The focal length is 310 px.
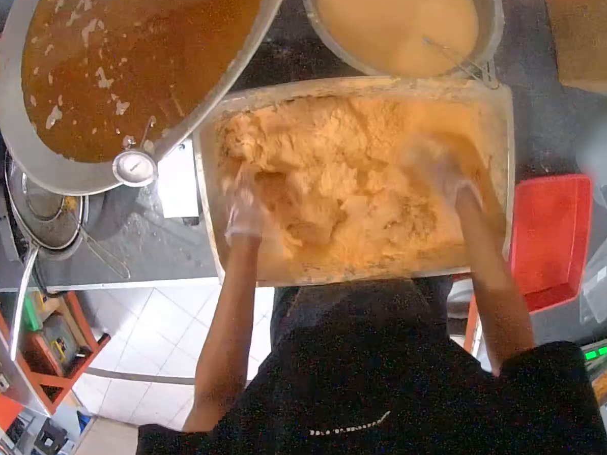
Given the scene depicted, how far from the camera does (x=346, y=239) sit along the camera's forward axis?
0.590 m

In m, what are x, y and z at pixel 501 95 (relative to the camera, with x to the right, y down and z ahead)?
(0.327, -0.232, 0.418)

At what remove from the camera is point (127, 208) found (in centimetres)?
68.0

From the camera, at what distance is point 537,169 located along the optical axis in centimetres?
56.0

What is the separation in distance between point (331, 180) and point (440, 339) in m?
0.313

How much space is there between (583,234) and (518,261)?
0.927ft

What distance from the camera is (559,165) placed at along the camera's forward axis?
0.553 meters

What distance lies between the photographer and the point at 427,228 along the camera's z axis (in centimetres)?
58.3

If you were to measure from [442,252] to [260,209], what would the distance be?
350 millimetres

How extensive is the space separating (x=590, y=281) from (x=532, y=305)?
27.8cm

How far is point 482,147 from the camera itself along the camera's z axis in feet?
1.693

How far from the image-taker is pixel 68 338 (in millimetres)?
1513

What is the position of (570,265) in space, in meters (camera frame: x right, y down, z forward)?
(0.719, 0.087, 0.612)

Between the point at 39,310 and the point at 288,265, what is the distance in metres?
1.740

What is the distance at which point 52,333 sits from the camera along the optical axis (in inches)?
55.55

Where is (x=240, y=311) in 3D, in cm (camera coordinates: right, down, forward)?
(-9.1, 11.9, 42.9)

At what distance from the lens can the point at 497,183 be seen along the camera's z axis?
48.3 cm
